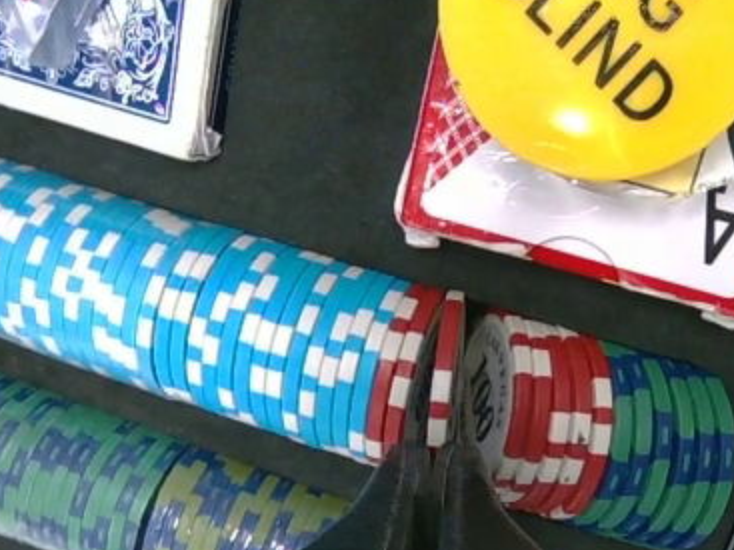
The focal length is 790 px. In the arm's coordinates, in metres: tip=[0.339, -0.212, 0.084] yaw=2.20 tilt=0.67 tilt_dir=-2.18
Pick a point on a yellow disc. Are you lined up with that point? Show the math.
Yellow disc: at (617, 5)
Spot straight below the gripper: (459, 439)
Offset right in the image ≈ 0.031 m
Offset up in the image ≈ 0.077 m
Image right, in the arm's axes = (cos(yaw), sin(yaw)) = (cos(2.20), sin(2.20)) = (-0.589, 0.808)
Image up, in the arm's axes = (-sin(yaw), cos(yaw)) = (-0.808, -0.589)
Move = offset right × image right + offset up × image up = 0.031 × (-0.589, 0.808) + 0.077 × (-0.808, -0.589) = (-0.080, -0.020) m
Goal = tip + move = (0.339, -0.212) + (-0.080, -0.020) = (0.259, -0.232) m
Distance to move = √((-0.080)² + (-0.020)²) = 0.082 m
Lined up (within 0.02 m)? 0.082 ≥ 0.02, so no
